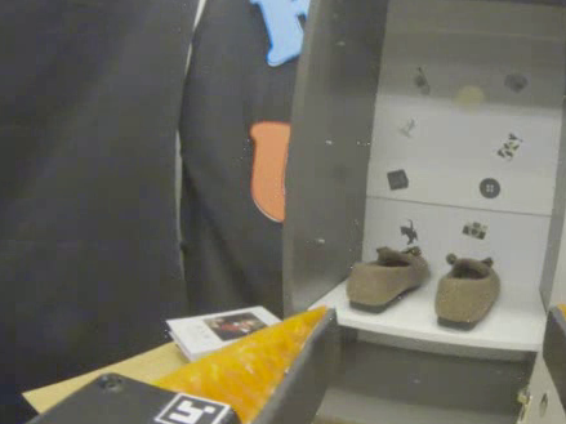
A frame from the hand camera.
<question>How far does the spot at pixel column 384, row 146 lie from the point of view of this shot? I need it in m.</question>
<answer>about 0.768 m</answer>
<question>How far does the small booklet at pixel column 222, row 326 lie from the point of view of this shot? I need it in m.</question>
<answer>about 0.966 m</answer>
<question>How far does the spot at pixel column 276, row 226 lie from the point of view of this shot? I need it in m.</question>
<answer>about 1.185 m</answer>
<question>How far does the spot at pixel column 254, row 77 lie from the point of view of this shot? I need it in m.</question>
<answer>about 1.211 m</answer>
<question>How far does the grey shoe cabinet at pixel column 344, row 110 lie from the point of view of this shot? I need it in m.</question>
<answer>about 0.658 m</answer>
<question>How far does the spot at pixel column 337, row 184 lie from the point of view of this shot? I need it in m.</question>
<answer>about 0.684 m</answer>
